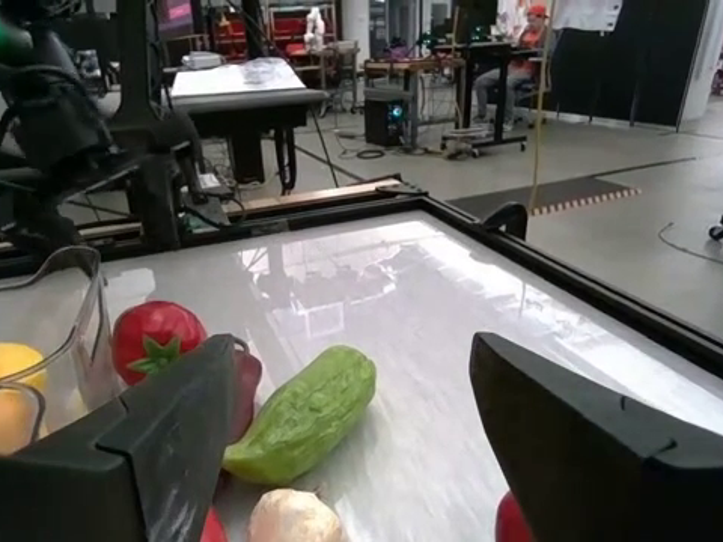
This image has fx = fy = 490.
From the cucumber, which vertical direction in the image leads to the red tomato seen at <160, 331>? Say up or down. Up
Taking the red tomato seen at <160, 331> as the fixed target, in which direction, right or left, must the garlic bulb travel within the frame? Left
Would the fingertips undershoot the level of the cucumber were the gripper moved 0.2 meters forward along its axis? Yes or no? No
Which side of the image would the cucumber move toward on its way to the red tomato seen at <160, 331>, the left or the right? Left
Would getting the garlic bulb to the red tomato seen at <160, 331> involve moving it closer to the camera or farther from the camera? Farther
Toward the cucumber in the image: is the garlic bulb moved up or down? Up
